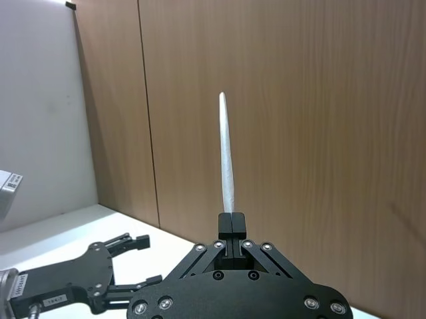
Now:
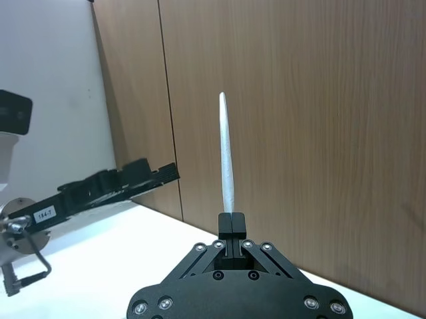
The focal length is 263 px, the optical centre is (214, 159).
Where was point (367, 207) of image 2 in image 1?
[330, 210]
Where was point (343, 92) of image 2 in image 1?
[308, 103]
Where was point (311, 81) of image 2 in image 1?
[279, 92]
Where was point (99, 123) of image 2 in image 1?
[78, 129]
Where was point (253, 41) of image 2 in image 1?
[227, 54]
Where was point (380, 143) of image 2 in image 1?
[340, 150]
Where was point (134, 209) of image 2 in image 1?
[112, 216]
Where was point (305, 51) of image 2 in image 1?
[273, 64]
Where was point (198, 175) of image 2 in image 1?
[174, 182]
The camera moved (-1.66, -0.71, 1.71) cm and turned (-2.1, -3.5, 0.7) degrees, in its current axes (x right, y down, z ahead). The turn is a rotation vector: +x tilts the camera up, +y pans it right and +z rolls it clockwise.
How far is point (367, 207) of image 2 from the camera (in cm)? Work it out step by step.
Match in image 1: (330, 210)
Lens distortion: small
Corrected for the turn = (330, 210) rotated by (2.1, 3.5, -0.7) degrees = (349, 200)
Shift in x = 349 - 367 = -18 px
Pixels from centre = 349 - 214 = 135 px
Depth = (focal length × move right - pixels from centre × move ahead) / shift = (263 × (-1.66) - 135 × 1.71) / (-18) = (-436.58 - 230.85) / (-18) = -667.43 / (-18) = 37.1 cm
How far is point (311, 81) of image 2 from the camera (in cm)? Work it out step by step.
Match in image 1: (279, 92)
Lens distortion: small
Corrected for the turn = (279, 92) rotated by (2.1, 3.5, -0.7) degrees = (296, 79)
Shift in x = 296 - 311 = -15 px
Pixels from centre = 296 - 214 = 82 px
Depth = (focal length × move right - pixels from centre × move ahead) / shift = (263 × (-1.66) - 82 × 1.71) / (-15) = (-436.58 - 140.22) / (-15) = -576.8 / (-15) = 38.5 cm
